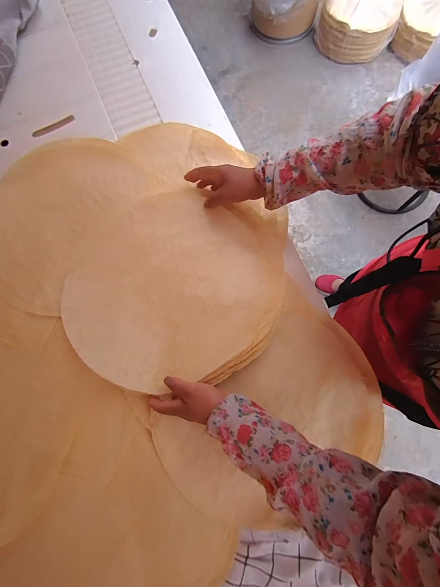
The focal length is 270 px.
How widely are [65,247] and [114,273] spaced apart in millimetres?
133

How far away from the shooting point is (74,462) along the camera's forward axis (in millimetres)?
452

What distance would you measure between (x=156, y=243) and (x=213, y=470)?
1.348ft

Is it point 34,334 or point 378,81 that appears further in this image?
point 378,81

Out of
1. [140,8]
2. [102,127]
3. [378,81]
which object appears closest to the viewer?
[102,127]

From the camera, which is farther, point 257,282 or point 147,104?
point 147,104

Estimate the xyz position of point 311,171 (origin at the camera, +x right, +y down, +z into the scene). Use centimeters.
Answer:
(13.5, -18.1, 39.4)

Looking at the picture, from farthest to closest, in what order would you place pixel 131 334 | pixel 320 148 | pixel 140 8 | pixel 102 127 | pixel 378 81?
pixel 378 81 → pixel 140 8 → pixel 102 127 → pixel 131 334 → pixel 320 148

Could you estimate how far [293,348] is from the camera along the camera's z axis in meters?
0.494

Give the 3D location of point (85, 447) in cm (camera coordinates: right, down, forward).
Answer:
(-23.4, 26.8, 46.4)

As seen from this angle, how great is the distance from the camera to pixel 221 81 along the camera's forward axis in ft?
4.866

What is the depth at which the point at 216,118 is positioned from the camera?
0.597m

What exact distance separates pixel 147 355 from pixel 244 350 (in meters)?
0.167

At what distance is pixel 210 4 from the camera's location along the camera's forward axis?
157.6 centimetres

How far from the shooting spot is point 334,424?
1.527 feet

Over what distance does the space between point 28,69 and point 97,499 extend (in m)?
0.913

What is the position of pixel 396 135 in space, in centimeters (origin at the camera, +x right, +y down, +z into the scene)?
(21.0, -18.8, 31.8)

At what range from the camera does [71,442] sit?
463mm

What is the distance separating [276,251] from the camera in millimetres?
519

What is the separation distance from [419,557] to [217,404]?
236 mm

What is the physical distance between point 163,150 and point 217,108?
6.22 inches

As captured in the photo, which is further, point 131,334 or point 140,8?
point 140,8

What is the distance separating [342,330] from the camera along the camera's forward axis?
0.494 meters
